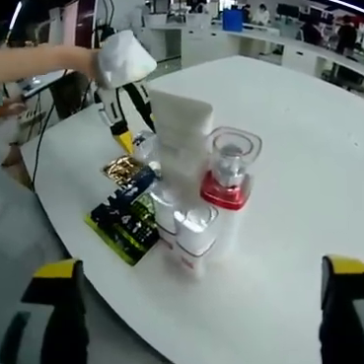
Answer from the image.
Input: How far is the red collar at (225, 195) to the green packet at (123, 214)? Use cm.
Output: 19 centimetres
Input: Between the red collar at (225, 195) and the green packet at (123, 214), which is at greater depth?
Output: the green packet
Input: How far away from the viewer does the surface at (164, 38) sit? Use cm.
Output: 299 centimetres
Input: Verify: the tabletop at (352, 188) has smaller depth from the camera than the surface at (221, 293). (yes/no)
Output: no
Input: Guess how far the surface at (217, 341) is from the lens. Use cm.
Output: 17 centimetres
Input: What's the range from the camera to the surface at (198, 60)? Use cm.
Output: 254 centimetres
Input: Which one is more distant from the lens: the surface at (61, 250) or the surface at (264, 327)?
Output: the surface at (61, 250)
